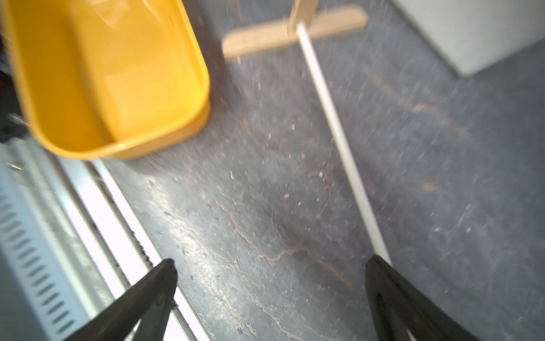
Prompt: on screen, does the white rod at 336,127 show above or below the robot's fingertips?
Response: In the image, the white rod at 336,127 is above the robot's fingertips.

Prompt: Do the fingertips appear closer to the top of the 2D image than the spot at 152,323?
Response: Yes.

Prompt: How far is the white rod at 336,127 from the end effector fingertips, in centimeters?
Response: About 20.6 cm straight-line.

